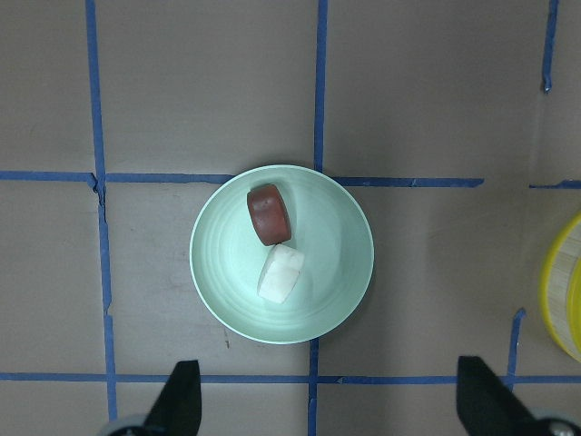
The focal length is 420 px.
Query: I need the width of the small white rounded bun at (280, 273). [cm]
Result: 3.7 cm
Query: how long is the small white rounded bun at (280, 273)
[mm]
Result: 60 mm
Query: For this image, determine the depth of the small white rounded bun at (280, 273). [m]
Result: 0.433 m
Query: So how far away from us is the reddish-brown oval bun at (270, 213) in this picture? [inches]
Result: 17.0 in
